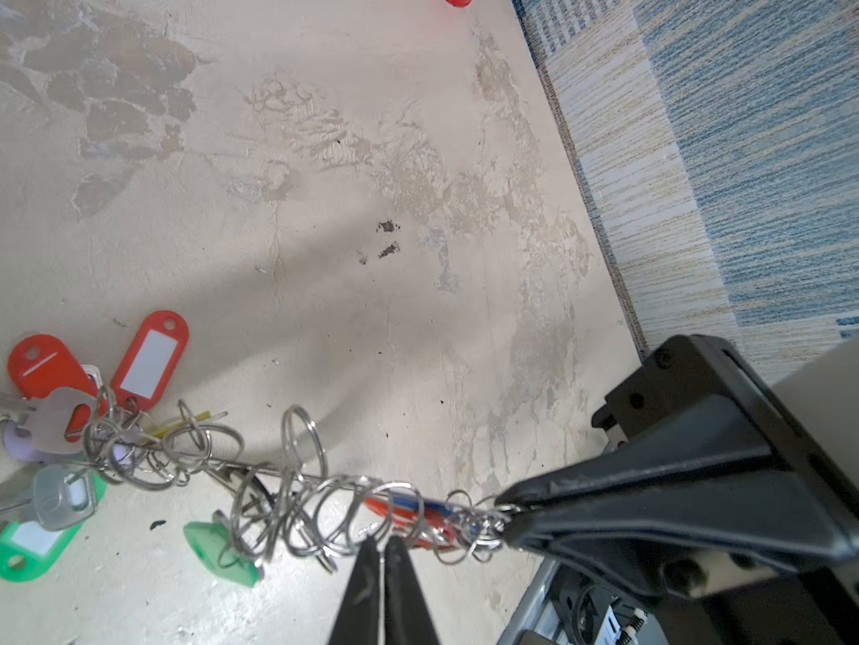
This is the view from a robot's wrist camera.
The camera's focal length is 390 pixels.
To put the green tag at column 27, row 549 at the image centre by turning the camera, should the camera turn right or left?
1: left
2: right
1
Laying a cloth over one half of the frame, left or right, which half leaves the red tag at column 143, row 374 covered?
1: left
2: right
1
